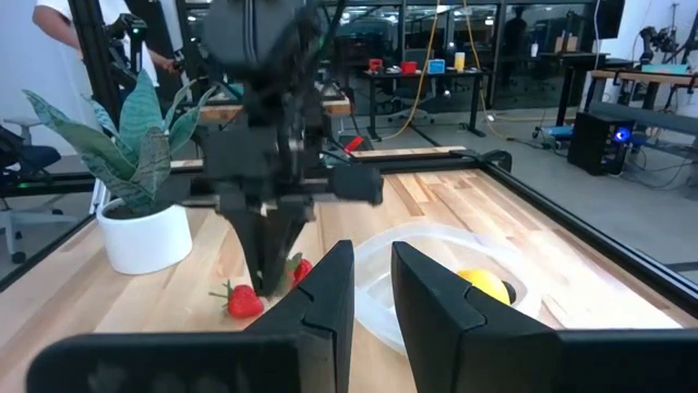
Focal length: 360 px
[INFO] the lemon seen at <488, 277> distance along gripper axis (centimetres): 18.9
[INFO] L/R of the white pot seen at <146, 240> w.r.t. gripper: left
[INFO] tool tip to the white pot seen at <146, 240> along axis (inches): 10.9
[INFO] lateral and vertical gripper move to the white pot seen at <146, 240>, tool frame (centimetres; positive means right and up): -25.1, -14.2
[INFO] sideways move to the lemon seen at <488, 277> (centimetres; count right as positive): 12.1
